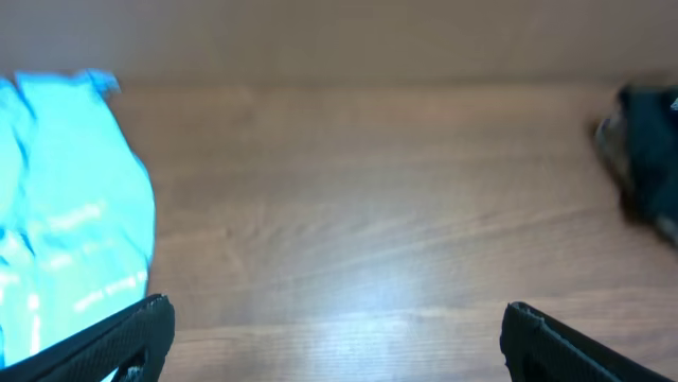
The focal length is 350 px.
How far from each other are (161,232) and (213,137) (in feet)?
0.519

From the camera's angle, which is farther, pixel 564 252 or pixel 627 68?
pixel 627 68

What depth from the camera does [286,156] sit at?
50.9cm

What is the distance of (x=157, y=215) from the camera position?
0.449m

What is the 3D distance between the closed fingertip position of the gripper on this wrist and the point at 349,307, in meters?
0.339

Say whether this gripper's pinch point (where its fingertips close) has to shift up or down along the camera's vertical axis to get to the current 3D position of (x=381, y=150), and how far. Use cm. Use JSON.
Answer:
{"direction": "up", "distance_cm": 9.8}

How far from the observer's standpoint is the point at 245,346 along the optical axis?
0.386 m

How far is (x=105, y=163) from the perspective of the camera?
1.529ft

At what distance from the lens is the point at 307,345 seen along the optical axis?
0.393 metres

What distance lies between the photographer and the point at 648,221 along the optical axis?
0.513 meters

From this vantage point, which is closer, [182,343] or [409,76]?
[182,343]

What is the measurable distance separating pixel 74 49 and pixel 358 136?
414mm

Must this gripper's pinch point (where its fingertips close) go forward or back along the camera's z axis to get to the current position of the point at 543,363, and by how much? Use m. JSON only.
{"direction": "back", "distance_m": 0.018}

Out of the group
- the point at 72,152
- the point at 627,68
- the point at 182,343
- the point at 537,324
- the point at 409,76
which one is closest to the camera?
the point at 537,324

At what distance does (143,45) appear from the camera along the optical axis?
472 millimetres

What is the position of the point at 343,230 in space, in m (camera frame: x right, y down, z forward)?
(0.005, 0.052, 0.463)

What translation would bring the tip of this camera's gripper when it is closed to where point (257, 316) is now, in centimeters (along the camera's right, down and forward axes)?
(-9.6, 11.2, 30.7)

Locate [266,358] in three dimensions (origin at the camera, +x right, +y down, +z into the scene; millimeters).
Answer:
(-83, 186, 383)

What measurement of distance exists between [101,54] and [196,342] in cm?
41.4

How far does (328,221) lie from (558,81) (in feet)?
1.714

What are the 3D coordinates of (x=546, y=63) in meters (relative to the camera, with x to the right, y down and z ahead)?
(0.357, -0.223, 0.592)

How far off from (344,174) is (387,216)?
0.088 m

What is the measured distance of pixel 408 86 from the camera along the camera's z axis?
0.598 meters

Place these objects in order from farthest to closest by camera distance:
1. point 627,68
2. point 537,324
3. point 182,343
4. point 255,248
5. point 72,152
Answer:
point 627,68 > point 72,152 > point 255,248 > point 182,343 > point 537,324

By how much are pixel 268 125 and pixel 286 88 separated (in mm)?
83

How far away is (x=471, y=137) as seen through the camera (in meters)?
0.558

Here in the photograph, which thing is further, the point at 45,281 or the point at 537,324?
the point at 45,281
